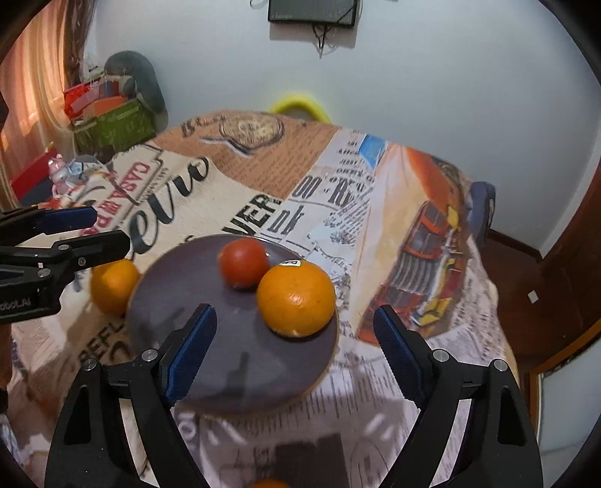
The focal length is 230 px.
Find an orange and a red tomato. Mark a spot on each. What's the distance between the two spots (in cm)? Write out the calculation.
Orange: pixel (295, 294), depth ~ 17.8 cm
Red tomato: pixel (243, 261), depth ~ 20.6 cm
Gap in the image plane ~ 5.2 cm
Depth gap = 20.6 - 17.8 = 2.8 cm
Distance = sqrt(gap in the image plane**2 + depth gap**2) = sqrt(5.2**2 + 2.8**2) = 5.9 cm
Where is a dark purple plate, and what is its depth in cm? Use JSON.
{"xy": [253, 370], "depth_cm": 17.1}
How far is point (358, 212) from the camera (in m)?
0.310
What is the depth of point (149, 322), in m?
0.172
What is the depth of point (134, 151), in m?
0.338
